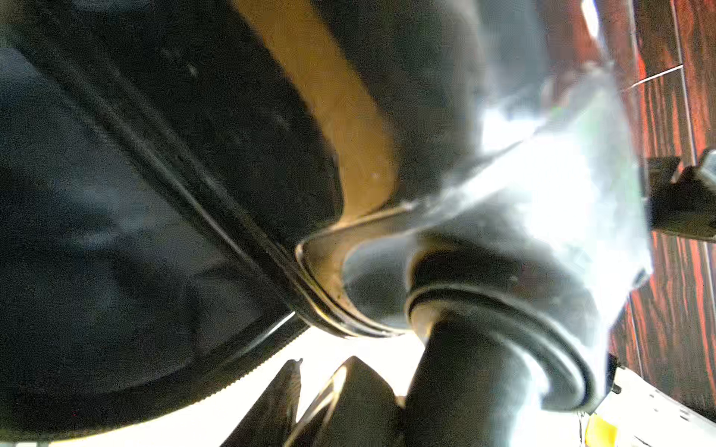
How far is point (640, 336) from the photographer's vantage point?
0.63 meters

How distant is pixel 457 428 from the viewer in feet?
0.21

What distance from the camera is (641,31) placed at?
21.16 inches

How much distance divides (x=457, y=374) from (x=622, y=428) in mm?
464

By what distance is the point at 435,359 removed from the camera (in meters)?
0.08

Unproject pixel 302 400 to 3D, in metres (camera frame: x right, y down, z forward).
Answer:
(-0.056, 0.164, 0.246)

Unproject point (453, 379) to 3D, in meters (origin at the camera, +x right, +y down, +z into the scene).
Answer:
(0.027, 0.043, 0.073)

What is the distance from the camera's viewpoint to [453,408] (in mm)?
67

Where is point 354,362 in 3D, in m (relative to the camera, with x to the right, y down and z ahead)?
(-0.002, 0.043, 0.083)

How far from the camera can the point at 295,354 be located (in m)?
0.24

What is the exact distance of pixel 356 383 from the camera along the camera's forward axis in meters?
0.08

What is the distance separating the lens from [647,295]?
0.60m

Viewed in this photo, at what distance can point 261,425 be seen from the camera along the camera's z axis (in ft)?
0.23
